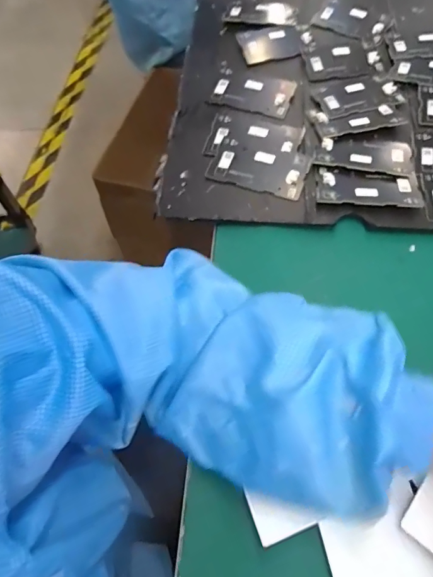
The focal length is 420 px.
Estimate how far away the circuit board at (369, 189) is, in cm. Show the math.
Opposite edges: (315, 187), (420, 192)
Real size ≈ 10.6 cm
Apparent size = √((420 − 315)² + (192 − 187)²) = 105 px
Depth = focal length × real size ÷ apparent size = 420 × 10.6 ÷ 105 = 42.4 cm
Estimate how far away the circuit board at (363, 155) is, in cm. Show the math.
Opposite edges: (314, 149), (413, 161)
Real size ≈ 10.6 cm
Apparent size = √((413 − 314)² + (161 − 149)²) = 100 px
Depth = focal length × real size ÷ apparent size = 420 × 10.6 ÷ 100 = 44.5 cm
